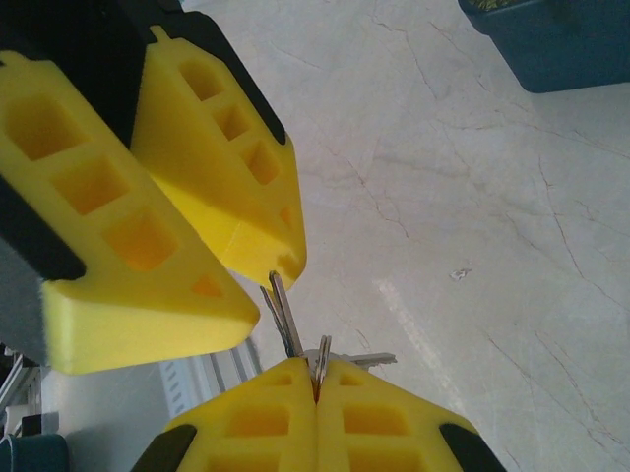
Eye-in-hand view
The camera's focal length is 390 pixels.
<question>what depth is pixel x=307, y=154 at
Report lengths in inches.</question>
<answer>I'd say 11.7 inches.</answer>
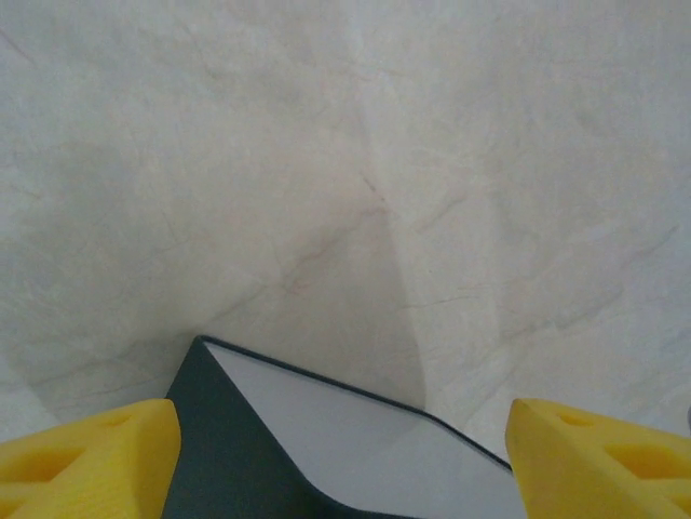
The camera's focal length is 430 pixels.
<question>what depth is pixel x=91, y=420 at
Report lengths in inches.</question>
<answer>I'd say 3.1 inches.</answer>
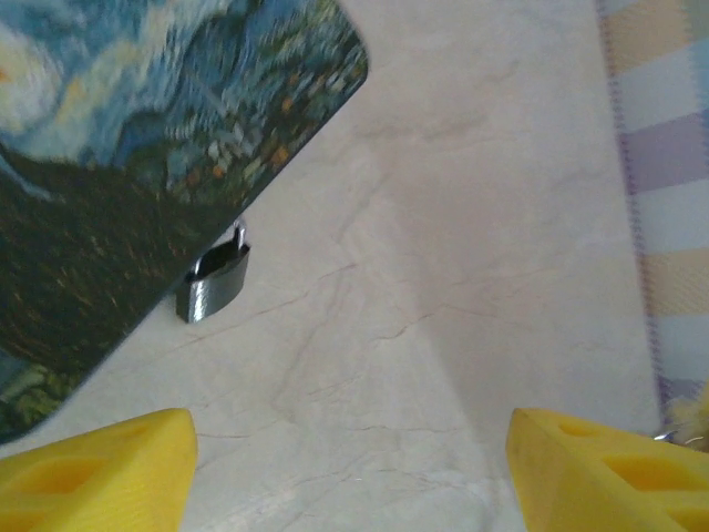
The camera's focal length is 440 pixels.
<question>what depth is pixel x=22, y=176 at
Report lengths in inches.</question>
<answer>I'd say 3.7 inches.</answer>
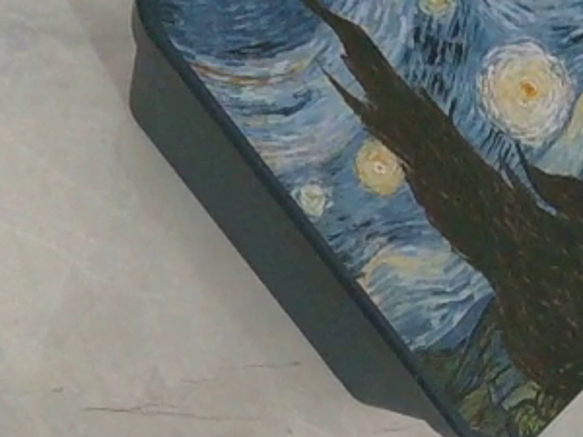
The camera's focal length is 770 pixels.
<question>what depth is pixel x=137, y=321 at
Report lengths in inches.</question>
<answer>I'd say 8.5 inches.</answer>
